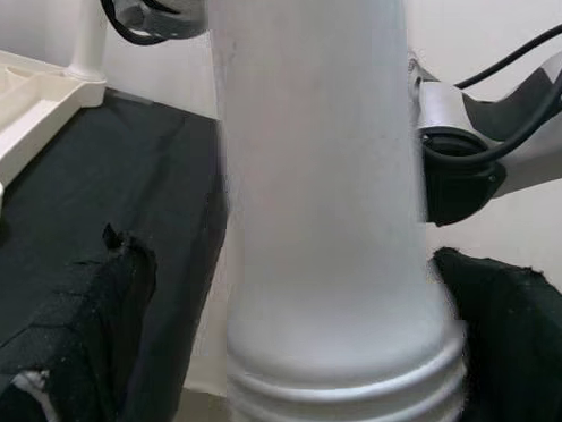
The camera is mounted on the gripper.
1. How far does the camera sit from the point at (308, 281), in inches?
2.9in.
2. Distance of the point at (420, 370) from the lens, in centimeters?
Somewhere near 7.5cm.
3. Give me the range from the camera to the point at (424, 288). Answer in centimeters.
7.8cm or so.
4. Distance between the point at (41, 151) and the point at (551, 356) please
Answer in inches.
It's about 19.5in.
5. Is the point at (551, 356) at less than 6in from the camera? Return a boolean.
True
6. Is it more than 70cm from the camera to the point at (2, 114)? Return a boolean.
False
